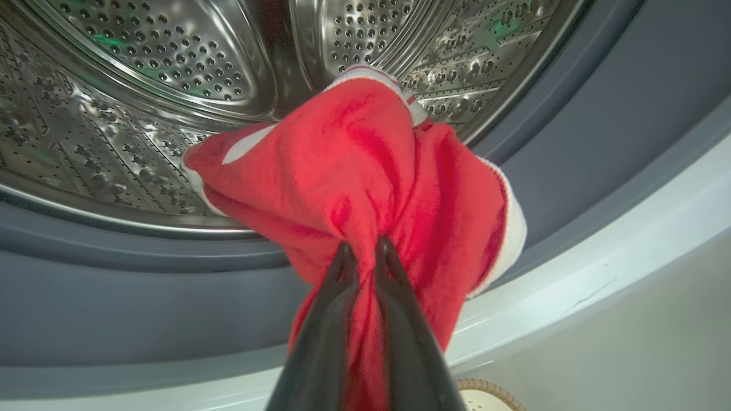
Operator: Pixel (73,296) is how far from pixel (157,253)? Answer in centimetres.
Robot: 4.8 cm
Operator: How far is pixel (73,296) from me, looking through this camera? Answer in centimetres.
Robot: 13.7 cm
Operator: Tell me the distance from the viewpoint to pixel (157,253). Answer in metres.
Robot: 0.179 m
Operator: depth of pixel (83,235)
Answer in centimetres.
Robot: 16.6 cm
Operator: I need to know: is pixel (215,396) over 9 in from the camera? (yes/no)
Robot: no
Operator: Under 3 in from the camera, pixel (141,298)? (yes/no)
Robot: no
